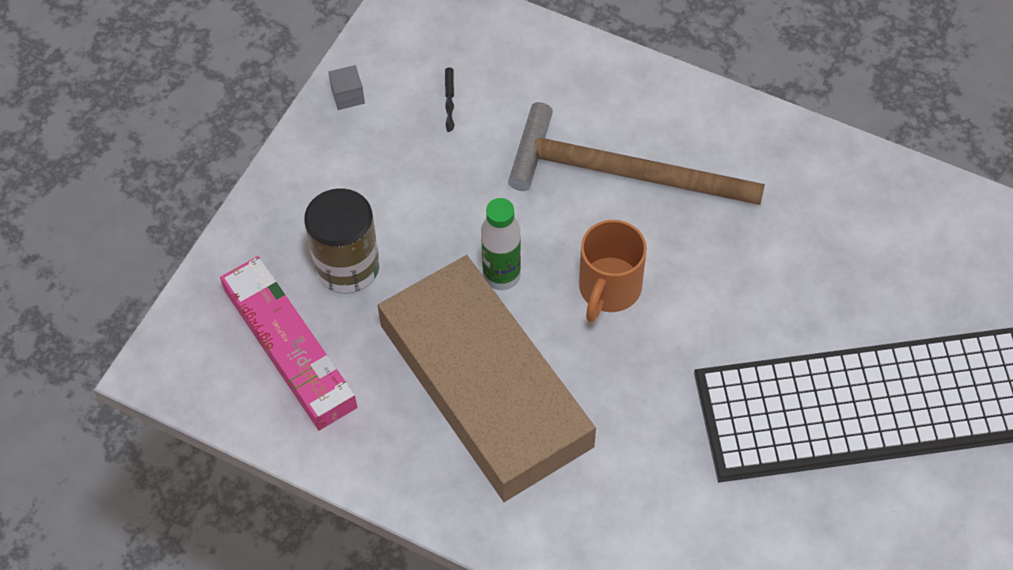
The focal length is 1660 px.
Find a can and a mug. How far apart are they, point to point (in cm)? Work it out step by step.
Can: pixel (342, 240), depth ≈ 176.6 cm
Mug: pixel (612, 257), depth ≈ 187.5 cm
Offset in the image plane ≈ 29.6 cm
Depth offset = 187.5 − 176.6 = 10.9 cm
Distance = √(offset in the image plane² + depth offset²) = √(29.6² + 10.9²) = 31.5 cm
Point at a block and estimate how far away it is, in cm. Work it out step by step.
Pixel: (347, 87)
Opposite edges: (342, 68), (351, 106)
Size in the image = √((351 − 342)² + (106 − 68)²) = 39 px
True size ≈ 4.7 cm
Distance from the camera = focal length × true size / size in the image = 1660 × 4.7 / 39 = 200.1 cm
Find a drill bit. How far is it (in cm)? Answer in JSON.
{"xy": [449, 96], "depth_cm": 198.2}
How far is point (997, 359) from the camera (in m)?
1.792
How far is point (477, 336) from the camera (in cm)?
177.4
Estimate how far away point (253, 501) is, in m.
2.455
